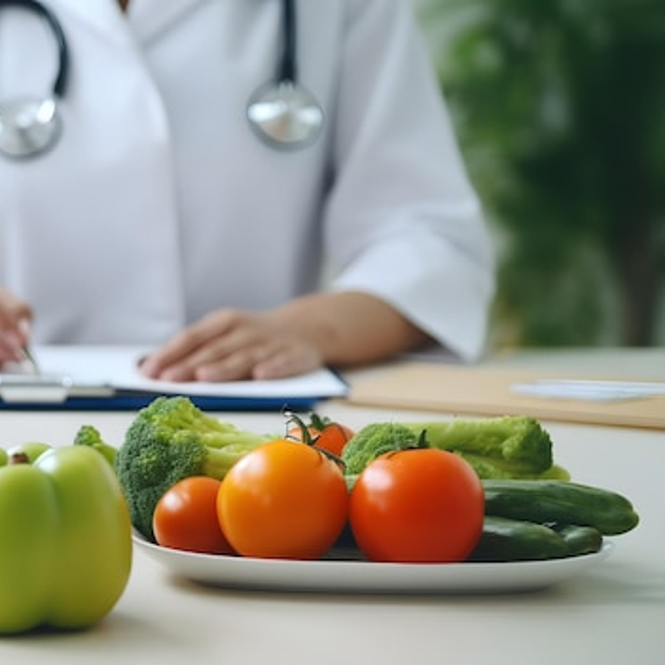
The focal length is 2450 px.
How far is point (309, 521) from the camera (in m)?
0.955
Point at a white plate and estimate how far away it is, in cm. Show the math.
Position in the image: (370, 571)
Opposite edges: (139, 548), (601, 559)
Span in the image = √((601 - 139)² + (559 - 548)²) = 462 px
Real span ≈ 18.2 cm
Depth = focal length · real span / span in the image = 2450 · 18.2 / 462 = 96.5 cm
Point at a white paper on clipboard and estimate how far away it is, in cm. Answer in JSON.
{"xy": [57, 377], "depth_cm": 152.2}
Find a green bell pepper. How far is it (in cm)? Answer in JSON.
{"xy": [19, 539], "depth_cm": 90.8}
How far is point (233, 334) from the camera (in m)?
1.595
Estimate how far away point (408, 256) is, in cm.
183.3
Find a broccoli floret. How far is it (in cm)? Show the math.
Position in the image: (467, 442)
Opposite edges: (349, 440), (552, 449)
Span in the image = √((552 - 349)² + (449 - 440)²) = 203 px
Real span ≈ 8.7 cm
Depth = focal length · real span / span in the image = 2450 · 8.7 / 203 = 105.0 cm
